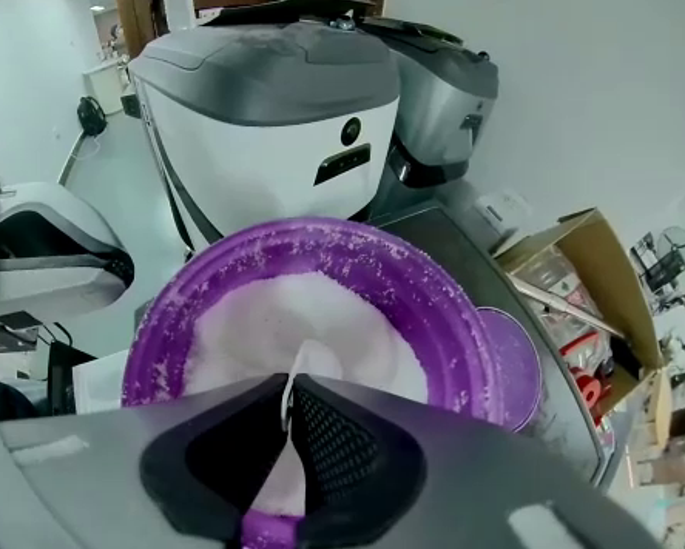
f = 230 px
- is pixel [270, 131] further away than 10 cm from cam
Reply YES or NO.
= YES.
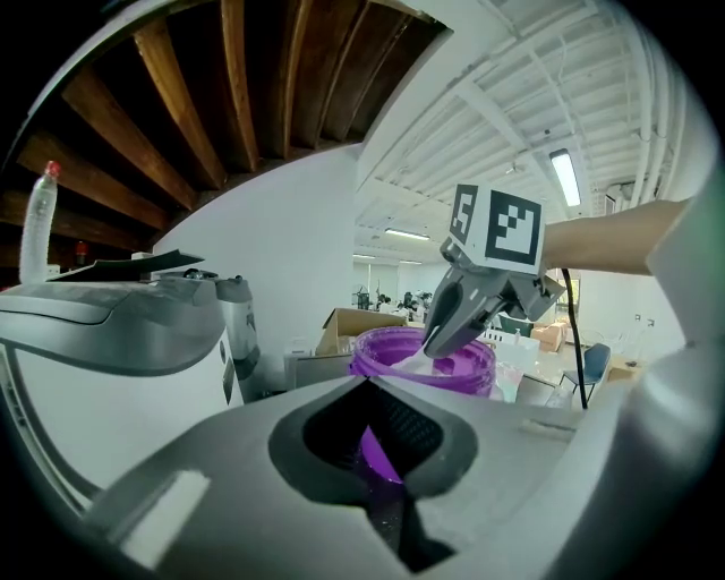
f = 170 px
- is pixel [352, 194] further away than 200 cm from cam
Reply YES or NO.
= NO.
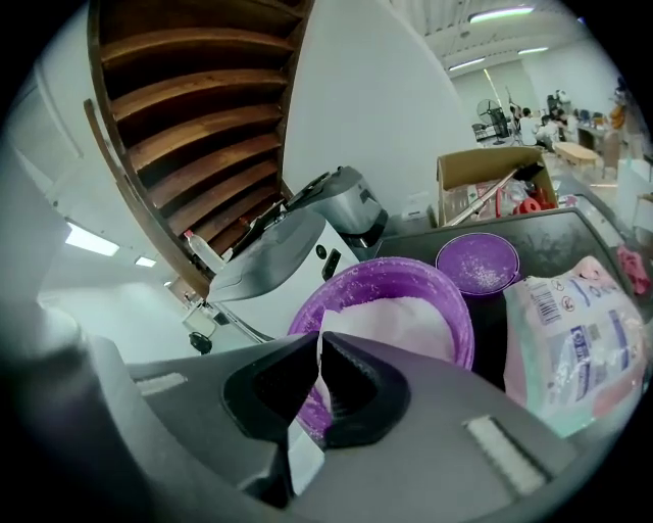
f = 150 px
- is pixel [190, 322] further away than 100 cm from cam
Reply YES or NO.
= YES.
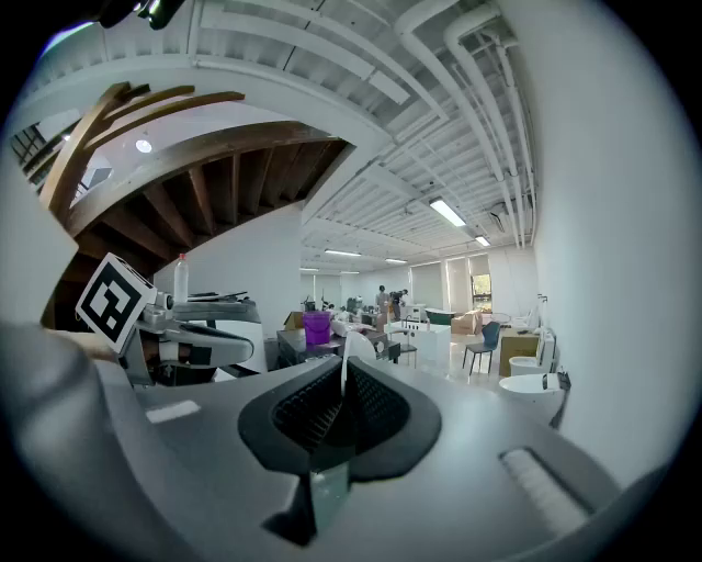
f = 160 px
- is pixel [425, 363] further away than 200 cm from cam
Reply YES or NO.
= YES.
